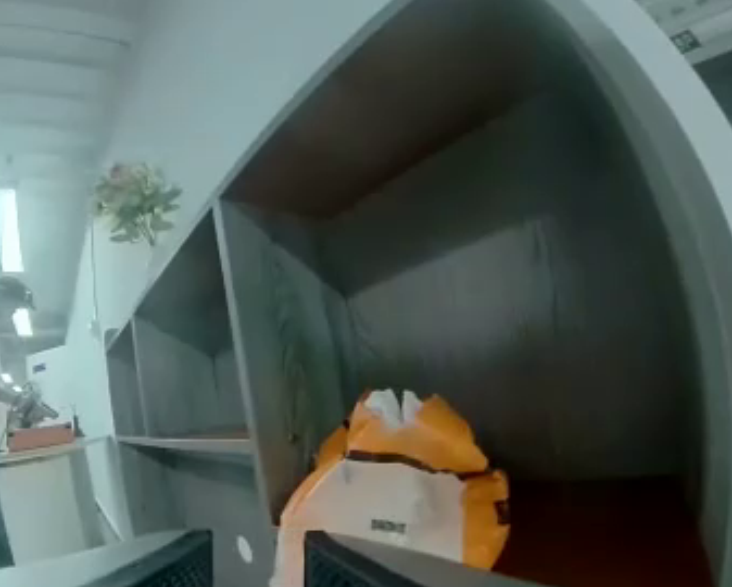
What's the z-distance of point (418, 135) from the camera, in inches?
10.4in
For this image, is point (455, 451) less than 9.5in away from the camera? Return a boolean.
true
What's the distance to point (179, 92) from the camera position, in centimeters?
72.2cm
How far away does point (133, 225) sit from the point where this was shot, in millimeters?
508mm
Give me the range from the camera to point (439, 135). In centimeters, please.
26.9cm
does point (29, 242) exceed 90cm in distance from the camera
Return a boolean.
true
